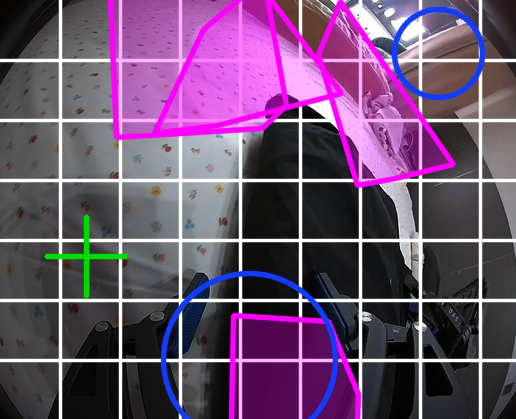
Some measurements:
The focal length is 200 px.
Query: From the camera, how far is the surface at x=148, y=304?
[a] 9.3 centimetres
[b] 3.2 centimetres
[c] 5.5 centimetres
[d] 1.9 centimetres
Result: a
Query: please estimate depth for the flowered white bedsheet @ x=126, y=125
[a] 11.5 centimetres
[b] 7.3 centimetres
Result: a
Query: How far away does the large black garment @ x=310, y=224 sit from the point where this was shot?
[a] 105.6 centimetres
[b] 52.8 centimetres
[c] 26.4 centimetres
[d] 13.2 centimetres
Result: d
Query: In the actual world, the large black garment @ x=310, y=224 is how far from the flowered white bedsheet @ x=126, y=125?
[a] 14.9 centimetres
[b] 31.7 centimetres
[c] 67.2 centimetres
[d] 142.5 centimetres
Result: a
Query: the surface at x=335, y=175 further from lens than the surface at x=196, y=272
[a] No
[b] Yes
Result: b
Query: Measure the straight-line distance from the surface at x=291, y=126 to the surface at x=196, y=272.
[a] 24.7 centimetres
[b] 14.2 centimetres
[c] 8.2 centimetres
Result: b
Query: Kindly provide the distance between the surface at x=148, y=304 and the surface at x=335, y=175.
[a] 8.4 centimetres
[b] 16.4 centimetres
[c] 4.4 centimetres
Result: b
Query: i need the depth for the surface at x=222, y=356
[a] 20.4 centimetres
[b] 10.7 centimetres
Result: b
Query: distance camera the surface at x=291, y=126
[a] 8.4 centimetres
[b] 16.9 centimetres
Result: b
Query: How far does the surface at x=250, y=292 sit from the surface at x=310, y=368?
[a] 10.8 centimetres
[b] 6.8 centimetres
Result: b
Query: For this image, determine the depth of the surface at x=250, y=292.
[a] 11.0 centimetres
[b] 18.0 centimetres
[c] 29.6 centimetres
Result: a
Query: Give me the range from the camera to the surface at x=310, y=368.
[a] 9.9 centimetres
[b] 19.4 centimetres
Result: a
